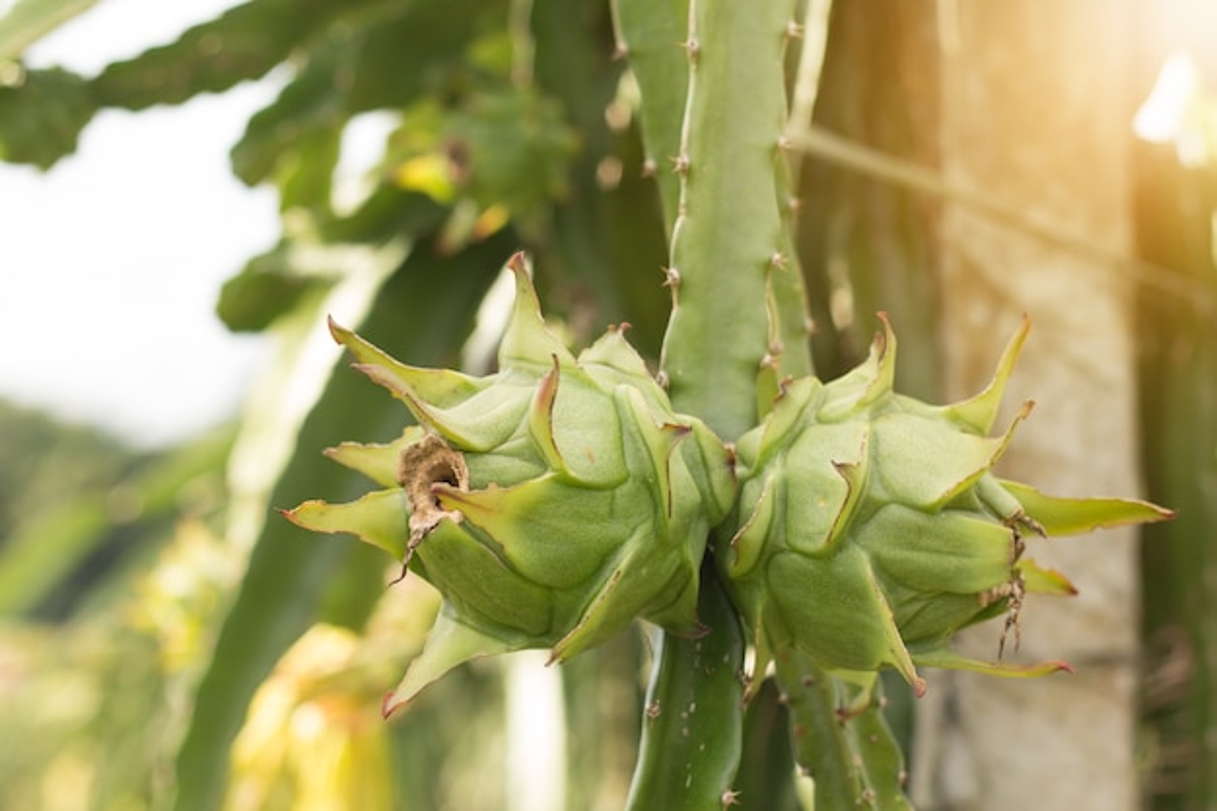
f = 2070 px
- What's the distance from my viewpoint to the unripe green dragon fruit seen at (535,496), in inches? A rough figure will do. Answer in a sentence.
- The camera sees the unripe green dragon fruit seen at (535,496) at a depth of 21 in.
